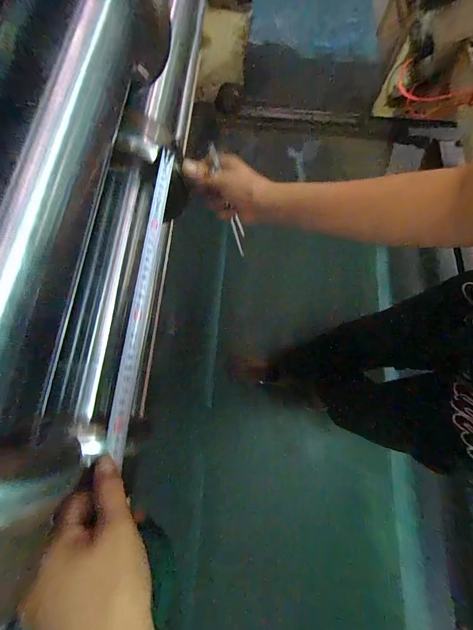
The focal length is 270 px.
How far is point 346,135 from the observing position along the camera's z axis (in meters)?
1.33

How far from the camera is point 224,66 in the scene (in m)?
1.13

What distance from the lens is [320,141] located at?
1366 millimetres

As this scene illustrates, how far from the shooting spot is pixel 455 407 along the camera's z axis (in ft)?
1.46

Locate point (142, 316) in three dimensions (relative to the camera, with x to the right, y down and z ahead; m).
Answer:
(-0.093, 0.002, 0.268)

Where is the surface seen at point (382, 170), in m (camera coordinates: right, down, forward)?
(0.753, -0.747, 1.391)

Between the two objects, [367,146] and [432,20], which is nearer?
[432,20]

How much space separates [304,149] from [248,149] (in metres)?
0.29

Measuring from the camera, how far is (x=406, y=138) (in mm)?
1272

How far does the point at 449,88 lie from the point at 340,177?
1.652ft

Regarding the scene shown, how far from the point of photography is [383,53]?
109.2cm

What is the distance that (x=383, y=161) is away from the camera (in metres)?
1.36

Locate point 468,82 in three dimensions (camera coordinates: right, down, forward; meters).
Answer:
(0.910, -0.913, 1.058)

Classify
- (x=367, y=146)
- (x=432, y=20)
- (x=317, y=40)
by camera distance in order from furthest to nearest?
1. (x=317, y=40)
2. (x=367, y=146)
3. (x=432, y=20)

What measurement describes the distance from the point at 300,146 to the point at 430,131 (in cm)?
57.9

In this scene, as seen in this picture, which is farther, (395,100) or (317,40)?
(317,40)

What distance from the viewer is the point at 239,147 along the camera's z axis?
1412 millimetres

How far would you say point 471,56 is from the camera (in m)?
0.99

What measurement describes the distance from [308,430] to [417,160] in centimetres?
139.3

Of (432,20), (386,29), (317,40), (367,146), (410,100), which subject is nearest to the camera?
(432,20)

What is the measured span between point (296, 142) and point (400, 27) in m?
0.52

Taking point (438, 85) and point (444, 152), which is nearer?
point (438, 85)

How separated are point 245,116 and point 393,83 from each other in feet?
2.08
